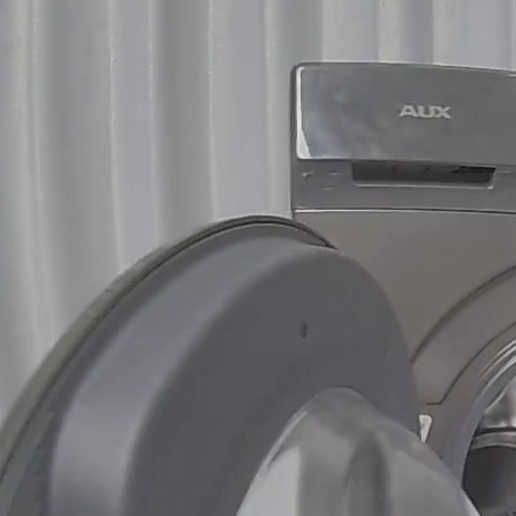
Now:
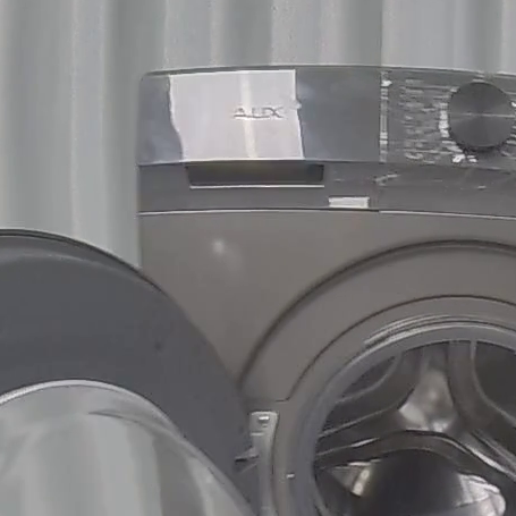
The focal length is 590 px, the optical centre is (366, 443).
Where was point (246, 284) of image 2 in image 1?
[410, 285]
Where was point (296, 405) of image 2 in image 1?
[452, 405]
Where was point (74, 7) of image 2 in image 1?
[115, 0]
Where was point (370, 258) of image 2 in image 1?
out of view
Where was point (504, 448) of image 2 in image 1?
out of view
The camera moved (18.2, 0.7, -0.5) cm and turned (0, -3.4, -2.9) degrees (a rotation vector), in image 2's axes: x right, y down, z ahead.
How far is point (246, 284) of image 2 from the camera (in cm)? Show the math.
Match in image 1: (410, 285)
Lens distortion: too large to triangulate
Depth: about 51.0 cm
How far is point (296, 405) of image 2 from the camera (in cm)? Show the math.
Match in image 1: (452, 405)
Lens distortion: small
Without the rotation = (452, 405) rotated by (0, 3.4, 2.9) degrees = (490, 410)
Parallax in x = 490 - 296 = 194 px
Pixels from centre = 490 - 366 = 124 px
Depth = (focal length * move right - pixels from centre * move ahead) / parallax = (590 * 18.2 - 124 * (-0.5)) / 194 = (10738 - (-62)) / 194 = 10800 / 194 = 55.7 cm
